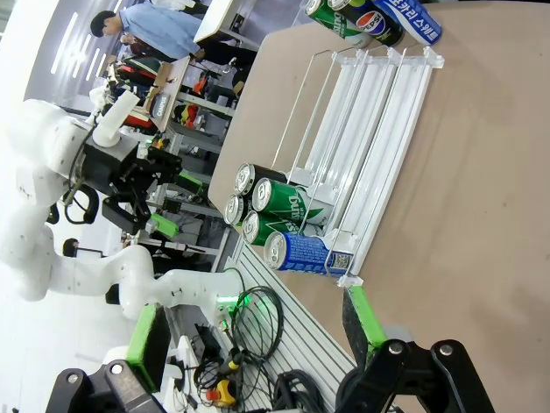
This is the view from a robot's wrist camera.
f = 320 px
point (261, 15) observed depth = 336.1 centimeters
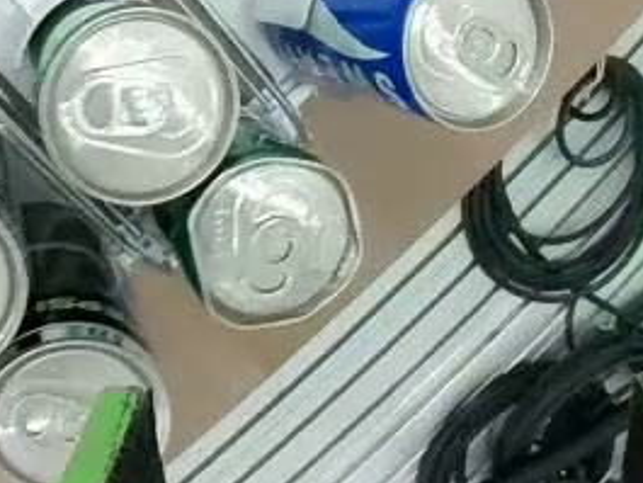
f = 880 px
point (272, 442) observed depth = 61.2 centimeters
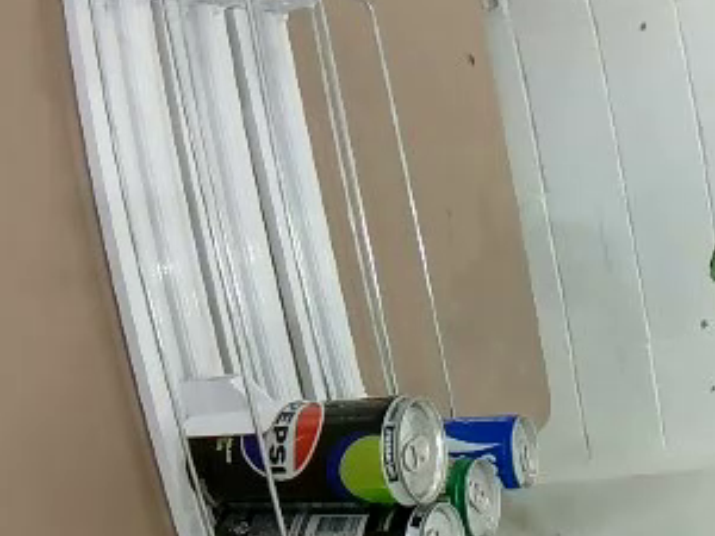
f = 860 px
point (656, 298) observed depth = 190.0 centimeters
